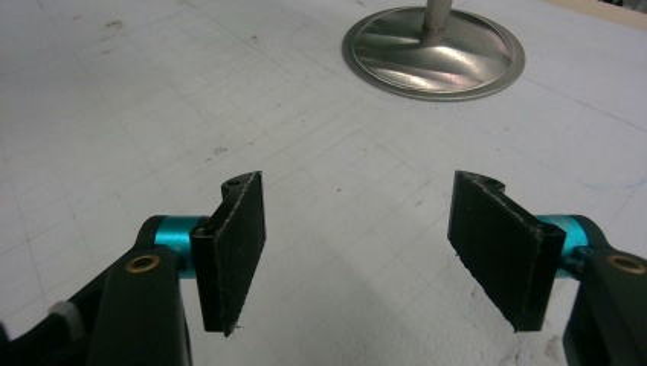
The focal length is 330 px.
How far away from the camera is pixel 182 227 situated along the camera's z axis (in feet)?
0.251

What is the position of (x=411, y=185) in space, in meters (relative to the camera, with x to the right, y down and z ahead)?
(0.050, 0.002, 0.190)

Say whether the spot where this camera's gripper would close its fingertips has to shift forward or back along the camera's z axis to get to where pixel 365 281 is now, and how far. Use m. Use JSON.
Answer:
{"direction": "forward", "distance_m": 0.043}

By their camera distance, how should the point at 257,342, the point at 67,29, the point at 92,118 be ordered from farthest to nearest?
1. the point at 67,29
2. the point at 92,118
3. the point at 257,342

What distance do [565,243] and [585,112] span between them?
7.98 inches

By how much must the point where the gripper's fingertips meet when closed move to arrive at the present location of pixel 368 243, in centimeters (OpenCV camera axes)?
(1.4, 2.4, 5.6)

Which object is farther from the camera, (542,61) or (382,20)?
(382,20)

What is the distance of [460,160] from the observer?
7.84 inches

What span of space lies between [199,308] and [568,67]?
0.302m

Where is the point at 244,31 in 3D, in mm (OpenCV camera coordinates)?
(-75, -145, 316)

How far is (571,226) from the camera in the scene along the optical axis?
0.075 meters

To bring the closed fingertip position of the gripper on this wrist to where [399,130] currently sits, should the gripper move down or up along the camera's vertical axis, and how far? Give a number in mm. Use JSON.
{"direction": "up", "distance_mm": 41}

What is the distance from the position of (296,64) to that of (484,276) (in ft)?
0.762

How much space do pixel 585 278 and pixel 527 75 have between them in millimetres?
235

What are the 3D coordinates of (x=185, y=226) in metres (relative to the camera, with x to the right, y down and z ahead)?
(-0.032, 0.010, 0.077)

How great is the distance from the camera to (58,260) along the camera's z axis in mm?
171

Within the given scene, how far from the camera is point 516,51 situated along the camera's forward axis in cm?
26.3

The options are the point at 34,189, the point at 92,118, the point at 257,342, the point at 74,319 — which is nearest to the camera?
the point at 74,319

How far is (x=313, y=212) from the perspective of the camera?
18.2cm

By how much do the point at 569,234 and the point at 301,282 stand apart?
0.112 meters

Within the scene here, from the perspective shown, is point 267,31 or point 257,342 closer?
point 257,342

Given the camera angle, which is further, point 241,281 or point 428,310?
point 428,310

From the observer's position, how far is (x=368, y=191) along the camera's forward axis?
0.189 meters

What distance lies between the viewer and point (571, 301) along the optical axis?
0.139m

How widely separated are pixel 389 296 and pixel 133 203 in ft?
0.497

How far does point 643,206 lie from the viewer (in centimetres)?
17.3

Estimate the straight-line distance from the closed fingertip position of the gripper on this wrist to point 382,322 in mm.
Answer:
65
